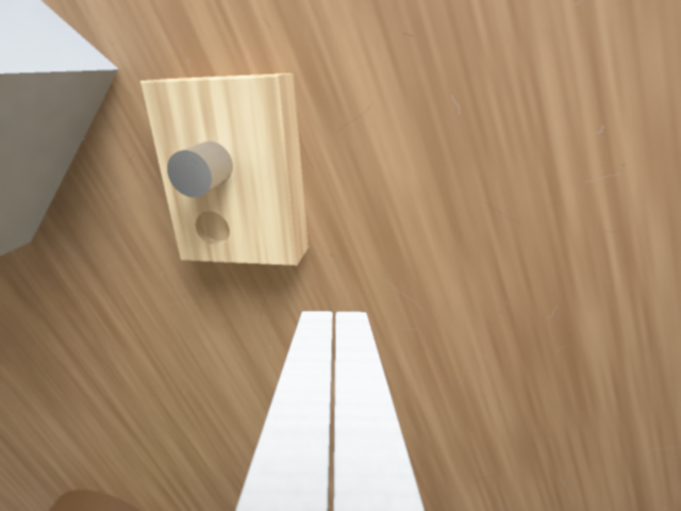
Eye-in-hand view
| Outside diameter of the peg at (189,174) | 0.6 in |
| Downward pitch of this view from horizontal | 63° |
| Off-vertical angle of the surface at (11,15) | 0° |
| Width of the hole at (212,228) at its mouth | 0.5 in |
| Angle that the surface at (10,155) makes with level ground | 90° |
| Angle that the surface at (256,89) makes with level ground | 0° |
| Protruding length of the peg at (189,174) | 0.6 in |
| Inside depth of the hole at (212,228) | 0.2 in |
